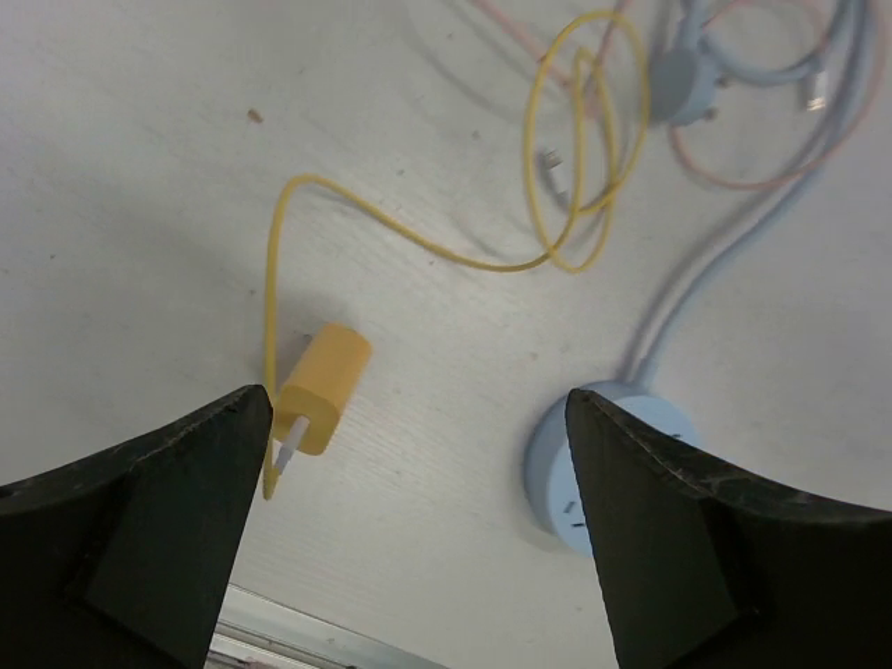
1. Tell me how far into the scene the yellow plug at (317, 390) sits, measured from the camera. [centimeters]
22.4 centimeters
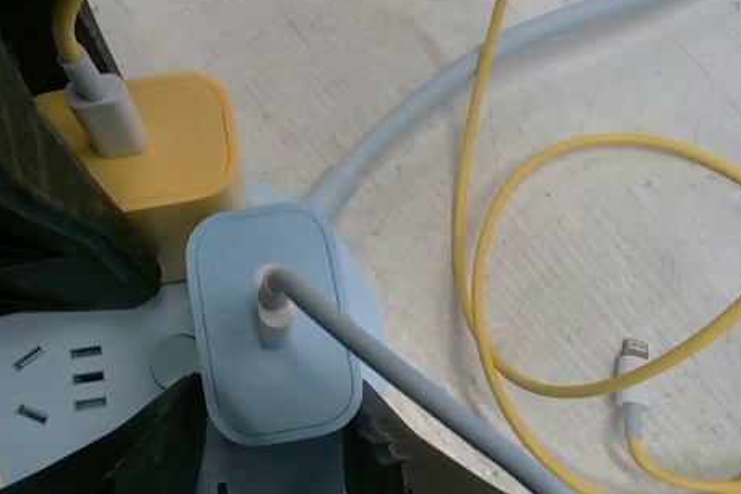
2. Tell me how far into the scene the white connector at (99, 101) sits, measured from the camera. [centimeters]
10.4 centimeters
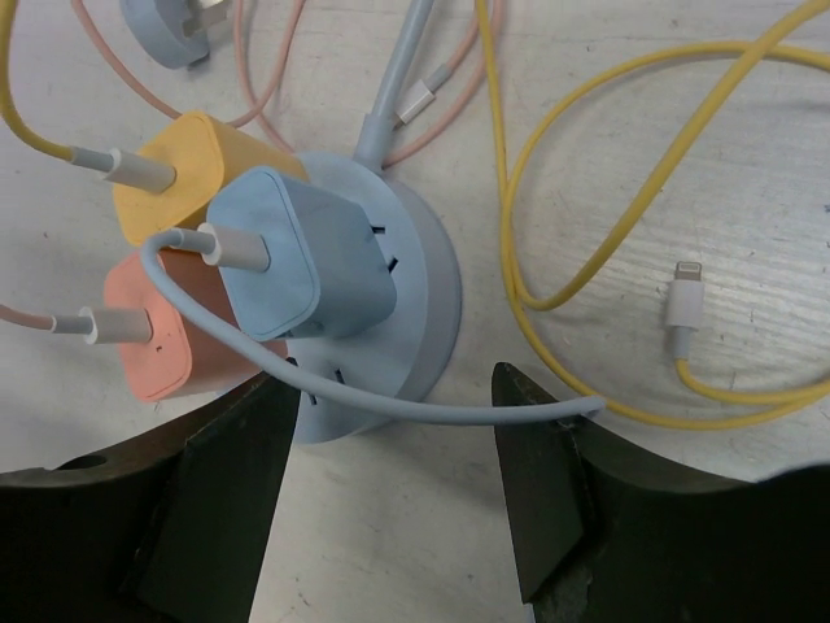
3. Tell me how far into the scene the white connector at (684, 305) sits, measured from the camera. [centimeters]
14.8 centimeters
